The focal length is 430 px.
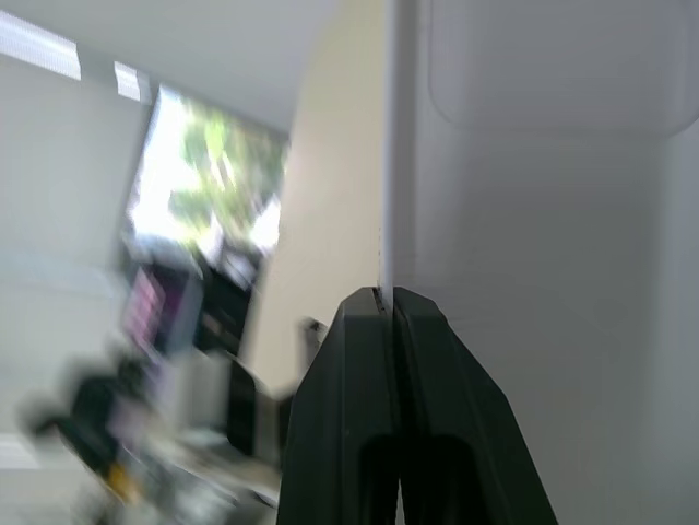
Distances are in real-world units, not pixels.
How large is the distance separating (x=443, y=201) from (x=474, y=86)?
3.3cm

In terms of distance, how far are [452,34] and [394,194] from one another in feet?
0.155

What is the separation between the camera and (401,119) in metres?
0.106

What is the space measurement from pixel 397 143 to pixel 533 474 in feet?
0.244

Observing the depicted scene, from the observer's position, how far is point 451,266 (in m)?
0.105

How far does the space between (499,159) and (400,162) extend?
1.06 inches

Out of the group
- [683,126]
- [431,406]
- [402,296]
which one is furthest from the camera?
[683,126]

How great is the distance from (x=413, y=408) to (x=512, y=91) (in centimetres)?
9.0

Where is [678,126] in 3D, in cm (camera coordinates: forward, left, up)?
(11.8, -9.3, 3.8)

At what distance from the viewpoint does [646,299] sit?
110mm

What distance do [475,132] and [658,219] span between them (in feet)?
0.185

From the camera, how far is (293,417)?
66 millimetres

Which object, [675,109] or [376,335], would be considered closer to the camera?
[376,335]

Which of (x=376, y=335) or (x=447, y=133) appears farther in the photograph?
(x=447, y=133)

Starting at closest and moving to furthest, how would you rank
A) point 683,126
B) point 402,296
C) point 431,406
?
1. point 431,406
2. point 402,296
3. point 683,126

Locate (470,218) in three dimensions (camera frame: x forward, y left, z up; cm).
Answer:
(10.5, -3.1, 1.1)

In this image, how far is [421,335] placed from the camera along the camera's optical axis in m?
0.072

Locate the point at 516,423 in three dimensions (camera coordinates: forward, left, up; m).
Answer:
(0.063, -0.025, -0.024)

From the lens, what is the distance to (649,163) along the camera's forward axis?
0.385ft

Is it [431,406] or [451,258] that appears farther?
[451,258]

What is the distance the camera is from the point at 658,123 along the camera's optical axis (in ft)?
0.390

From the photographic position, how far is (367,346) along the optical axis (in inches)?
2.77

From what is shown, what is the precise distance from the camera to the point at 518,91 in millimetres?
112
